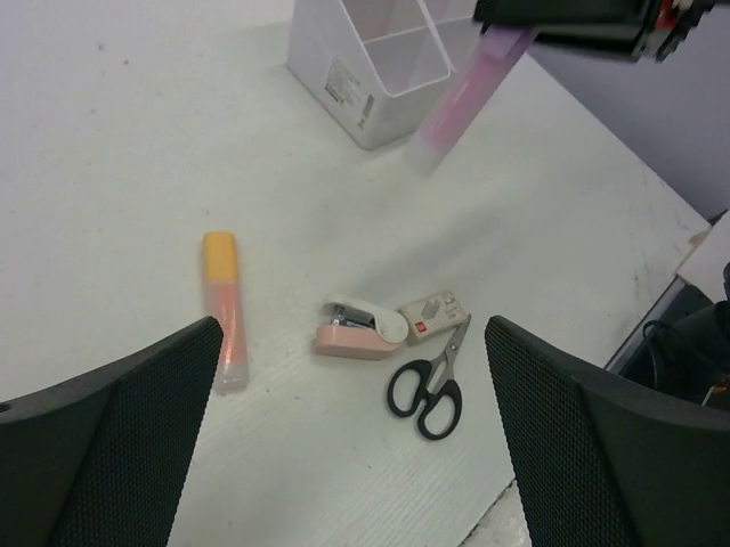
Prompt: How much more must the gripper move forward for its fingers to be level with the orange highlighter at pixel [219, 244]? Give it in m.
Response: 0.157 m

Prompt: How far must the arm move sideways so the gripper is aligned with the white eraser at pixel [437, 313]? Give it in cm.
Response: right 6.2 cm

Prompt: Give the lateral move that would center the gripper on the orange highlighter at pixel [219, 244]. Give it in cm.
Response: left 10.4 cm

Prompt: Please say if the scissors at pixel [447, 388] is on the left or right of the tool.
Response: right

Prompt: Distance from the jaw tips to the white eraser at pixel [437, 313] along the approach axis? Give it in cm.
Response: 13.8 cm

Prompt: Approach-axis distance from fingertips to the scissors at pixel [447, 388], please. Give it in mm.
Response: 84 mm

